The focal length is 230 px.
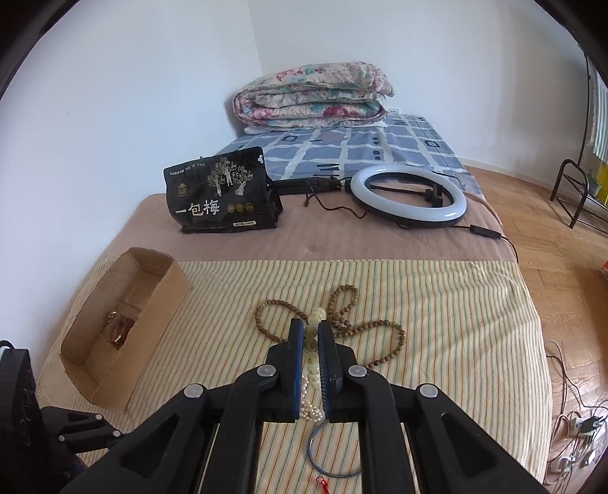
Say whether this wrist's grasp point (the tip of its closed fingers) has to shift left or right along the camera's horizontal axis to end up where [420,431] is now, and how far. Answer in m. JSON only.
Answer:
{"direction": "right", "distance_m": 0.033}

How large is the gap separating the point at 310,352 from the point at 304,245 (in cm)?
27.3

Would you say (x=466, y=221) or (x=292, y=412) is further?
(x=466, y=221)

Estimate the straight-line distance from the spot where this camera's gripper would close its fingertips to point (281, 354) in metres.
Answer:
0.04

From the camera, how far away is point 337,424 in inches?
7.64

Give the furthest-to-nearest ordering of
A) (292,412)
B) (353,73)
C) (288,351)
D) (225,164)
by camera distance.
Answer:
(353,73) → (225,164) → (288,351) → (292,412)

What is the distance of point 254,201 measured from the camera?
394mm

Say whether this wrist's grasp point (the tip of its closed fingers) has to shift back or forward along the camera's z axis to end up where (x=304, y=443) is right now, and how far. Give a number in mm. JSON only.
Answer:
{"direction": "forward", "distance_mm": 55}

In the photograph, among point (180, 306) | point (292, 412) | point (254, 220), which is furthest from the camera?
point (254, 220)

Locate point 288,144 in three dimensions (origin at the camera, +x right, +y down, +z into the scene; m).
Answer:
(-0.065, -0.454, 0.811)

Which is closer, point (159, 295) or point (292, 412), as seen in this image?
point (292, 412)

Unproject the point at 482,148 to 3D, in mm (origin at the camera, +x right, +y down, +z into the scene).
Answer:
(1210, -795, 1118)

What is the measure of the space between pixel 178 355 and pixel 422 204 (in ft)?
1.65

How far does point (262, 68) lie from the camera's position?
111.1 centimetres

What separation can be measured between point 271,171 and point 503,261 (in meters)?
0.62

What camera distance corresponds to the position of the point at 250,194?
1.280ft

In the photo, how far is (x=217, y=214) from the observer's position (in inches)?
16.68

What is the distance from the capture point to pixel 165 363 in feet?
0.84

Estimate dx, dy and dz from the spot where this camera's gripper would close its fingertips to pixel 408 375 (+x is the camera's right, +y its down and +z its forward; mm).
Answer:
(110, 85, 86)

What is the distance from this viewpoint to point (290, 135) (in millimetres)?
917

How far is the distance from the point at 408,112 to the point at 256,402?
5.295 ft

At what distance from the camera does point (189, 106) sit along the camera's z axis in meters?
0.71

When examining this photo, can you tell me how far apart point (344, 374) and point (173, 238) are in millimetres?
509

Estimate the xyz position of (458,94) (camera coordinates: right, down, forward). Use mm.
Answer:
(943, -1053, 927)

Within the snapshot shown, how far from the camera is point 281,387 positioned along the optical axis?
0.07m

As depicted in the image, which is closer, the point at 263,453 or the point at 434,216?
the point at 263,453

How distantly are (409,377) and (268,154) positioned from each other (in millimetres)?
784
